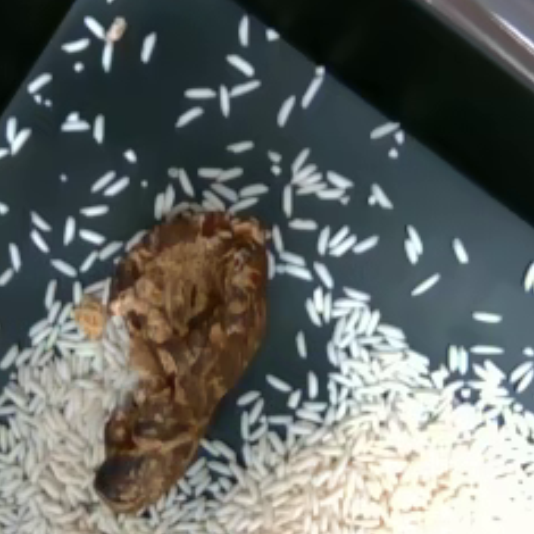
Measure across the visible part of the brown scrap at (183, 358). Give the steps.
True size ≈ 5.8 cm
Endpoints: (174, 484), (195, 213)
Size in the image = √((195 − 174)² + (484 − 213)²) = 272 px
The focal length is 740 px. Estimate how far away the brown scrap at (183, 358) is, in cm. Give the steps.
Depth = focal length × true size ÷ size in the image = 740 × 5.8 ÷ 272 = 15.8 cm
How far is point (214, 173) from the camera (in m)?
0.171
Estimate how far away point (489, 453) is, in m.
0.172
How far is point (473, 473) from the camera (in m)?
0.173
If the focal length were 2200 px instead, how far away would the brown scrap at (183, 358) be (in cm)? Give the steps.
Depth = focal length × true size ÷ size in the image = 2200 × 5.8 ÷ 272 = 46.9 cm
